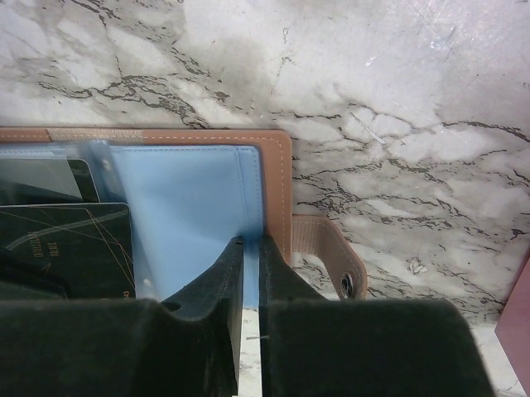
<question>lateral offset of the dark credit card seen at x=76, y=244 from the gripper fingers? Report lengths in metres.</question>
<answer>left: 0.083 metres</answer>
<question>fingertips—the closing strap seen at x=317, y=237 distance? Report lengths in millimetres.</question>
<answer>29 millimetres</answer>
